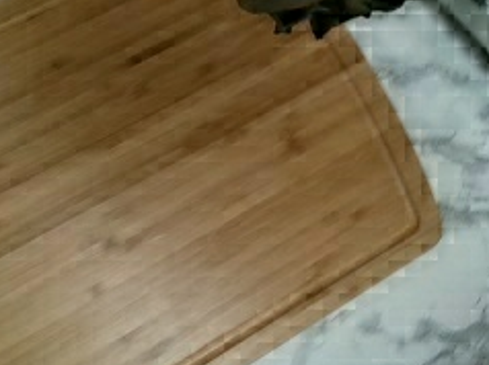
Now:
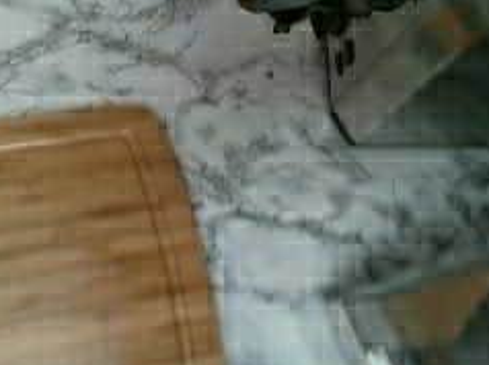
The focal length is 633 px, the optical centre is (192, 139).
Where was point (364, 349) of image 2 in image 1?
[482, 5]
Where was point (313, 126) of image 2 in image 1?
out of view
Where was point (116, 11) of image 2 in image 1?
out of view
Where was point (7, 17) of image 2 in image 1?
out of view
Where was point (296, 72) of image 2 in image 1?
out of view
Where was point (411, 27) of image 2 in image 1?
out of view
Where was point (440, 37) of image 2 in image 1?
out of view
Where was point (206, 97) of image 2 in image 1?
out of view
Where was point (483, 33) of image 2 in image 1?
out of view
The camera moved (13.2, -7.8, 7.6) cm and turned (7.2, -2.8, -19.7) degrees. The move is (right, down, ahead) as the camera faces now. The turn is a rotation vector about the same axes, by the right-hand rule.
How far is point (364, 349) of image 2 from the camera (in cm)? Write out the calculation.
In image 1: (482, 5)
Lens distortion: small
Corrected for the turn = (482, 5) rotated by (-7.2, 2.8, 19.7) degrees = (532, 194)
Parallax in x = 532 - 364 = 168 px
Pixels from centre = 532 - 192 = 340 px
Depth = (focal length × move right - pixels from centre × move ahead) / parallax = (633 × 13.2 - 340 × 7.6) / 168 = (8355.6 - 2584) / 168 = 5771.6 / 168 = 34.4 cm
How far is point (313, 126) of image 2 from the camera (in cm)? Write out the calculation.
In image 1: out of view, so can't triangulate
Depth ≈ 44.5 cm
